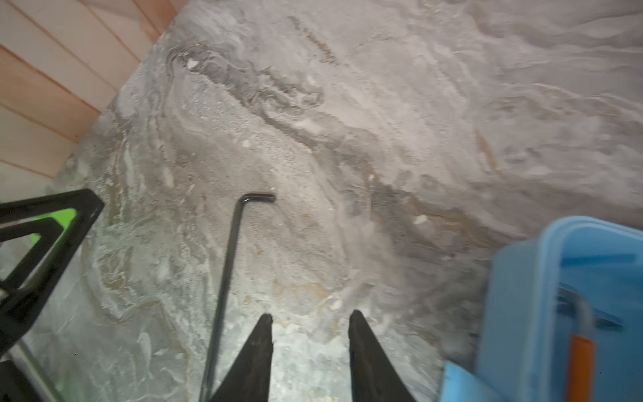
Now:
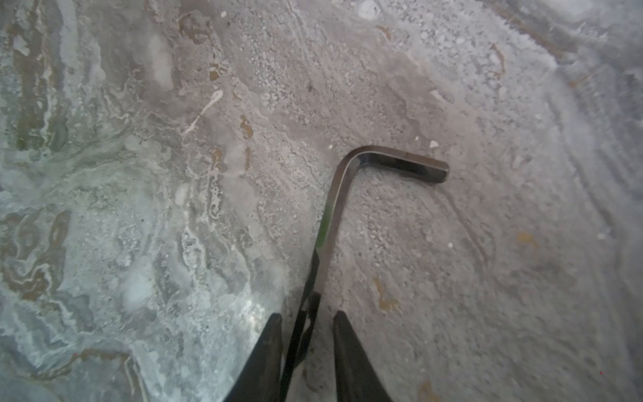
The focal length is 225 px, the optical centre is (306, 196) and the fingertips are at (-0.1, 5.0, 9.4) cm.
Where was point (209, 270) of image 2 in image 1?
[191, 256]
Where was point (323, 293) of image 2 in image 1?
[235, 254]
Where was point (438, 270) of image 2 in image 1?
[277, 235]
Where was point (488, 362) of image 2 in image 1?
[296, 265]
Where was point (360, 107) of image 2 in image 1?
[245, 180]
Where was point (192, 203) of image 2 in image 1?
[183, 231]
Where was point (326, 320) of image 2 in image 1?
[237, 265]
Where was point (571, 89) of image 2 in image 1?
[316, 159]
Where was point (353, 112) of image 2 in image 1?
[243, 182]
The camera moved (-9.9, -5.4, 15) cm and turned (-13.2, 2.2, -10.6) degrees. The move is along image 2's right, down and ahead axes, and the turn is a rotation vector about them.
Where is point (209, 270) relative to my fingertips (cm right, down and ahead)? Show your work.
In image 1: (191, 256)
Lens distortion: small
Without the rotation = (191, 256) rotated by (13.2, -2.2, 10.6) degrees = (178, 181)
Parallax in y = 181 − 270 = -89 px
Pixels from centre = 181 − 196 = -15 px
Depth = (focal length × move down − pixels from centre × move ahead) ÷ parallax = (225 × (-5.4) − (-15) × 15) ÷ (-89) = (-1215 − (-225)) ÷ (-89) = -990 ÷ (-89) = 11.1 cm
Right of the camera ≈ -4.8 cm
Down from the camera ≈ 3.4 cm
From the fingertips = (right, down, depth) − fingertips = (-4.8, 3.4, 11.1) − (-0.1, 5.0, 9.4) = (-4.7, -1.6, 1.7) cm
Is that point where the fingertips would close? no
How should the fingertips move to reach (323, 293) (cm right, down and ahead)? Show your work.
In image 1: (235, 254)
Lens distortion: small
Without the rotation = (235, 254) rotated by (13.2, -2.2, 10.6) degrees = (223, 187)
Parallax in y = 187 − 293 = -106 px
Pixels from centre = 187 − 196 = -9 px
Depth = (focal length × move down − pixels from centre × move ahead) ÷ parallax = (225 × (-5.4) − (-9) × 15) ÷ (-106) = (-1215 − (-135)) ÷ (-106) = -1080 ÷ (-106) = 10.2 cm
Right of the camera ≈ 0.8 cm
Down from the camera ≈ 4.1 cm
From the fingertips = (right, down, depth) − fingertips = (0.8, 4.1, 10.2) − (-0.1, 5.0, 9.4) = (0.9, -0.9, 0.8) cm
Is that point where the fingertips would close? maybe
